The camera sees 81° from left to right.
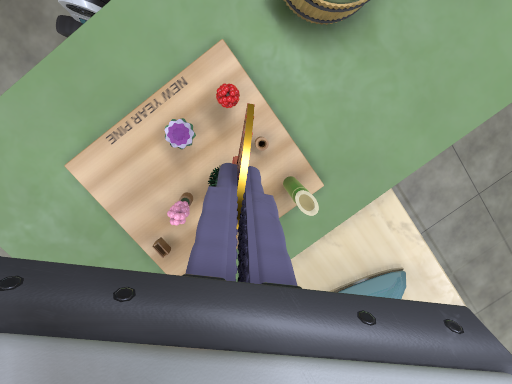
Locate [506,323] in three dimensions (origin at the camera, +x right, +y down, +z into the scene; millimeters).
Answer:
(1387, 728, 1654)

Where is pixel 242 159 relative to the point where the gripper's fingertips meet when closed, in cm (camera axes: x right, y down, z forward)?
(0.5, -1.0, -4.4)

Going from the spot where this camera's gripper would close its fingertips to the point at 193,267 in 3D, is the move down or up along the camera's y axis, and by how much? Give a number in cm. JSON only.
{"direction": "down", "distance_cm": 3.2}

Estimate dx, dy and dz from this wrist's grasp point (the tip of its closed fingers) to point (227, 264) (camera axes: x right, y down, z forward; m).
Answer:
(0.003, 0.033, -0.106)

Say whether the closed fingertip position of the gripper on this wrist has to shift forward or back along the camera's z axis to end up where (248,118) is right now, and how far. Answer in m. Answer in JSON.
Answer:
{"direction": "back", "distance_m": 0.034}

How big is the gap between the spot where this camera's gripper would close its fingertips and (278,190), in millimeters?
244

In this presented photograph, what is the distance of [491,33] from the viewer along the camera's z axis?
422mm

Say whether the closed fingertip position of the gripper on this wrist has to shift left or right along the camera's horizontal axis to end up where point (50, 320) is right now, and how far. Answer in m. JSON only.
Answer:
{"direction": "left", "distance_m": 0.028}

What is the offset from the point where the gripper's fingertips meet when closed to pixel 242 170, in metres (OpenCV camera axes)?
(0.005, -0.004, -0.044)

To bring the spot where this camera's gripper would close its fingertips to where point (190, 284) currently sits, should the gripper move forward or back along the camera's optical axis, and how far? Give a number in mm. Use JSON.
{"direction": "back", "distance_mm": 133}

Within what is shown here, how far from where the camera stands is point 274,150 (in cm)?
43.2

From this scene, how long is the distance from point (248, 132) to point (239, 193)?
0.115ft

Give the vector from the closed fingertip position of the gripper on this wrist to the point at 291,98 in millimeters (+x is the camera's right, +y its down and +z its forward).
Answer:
(63, -125, 216)

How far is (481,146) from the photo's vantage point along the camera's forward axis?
1390 millimetres

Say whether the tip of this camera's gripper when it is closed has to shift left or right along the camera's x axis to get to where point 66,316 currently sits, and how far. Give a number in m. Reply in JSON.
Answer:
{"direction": "left", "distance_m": 0.026}

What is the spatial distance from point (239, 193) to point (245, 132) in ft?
0.114

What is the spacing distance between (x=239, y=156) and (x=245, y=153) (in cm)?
2.8

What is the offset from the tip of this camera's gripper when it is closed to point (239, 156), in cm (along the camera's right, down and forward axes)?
(0.2, -1.5, -1.5)

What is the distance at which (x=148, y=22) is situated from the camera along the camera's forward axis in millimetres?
387

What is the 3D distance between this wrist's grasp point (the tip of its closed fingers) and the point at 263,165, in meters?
0.232
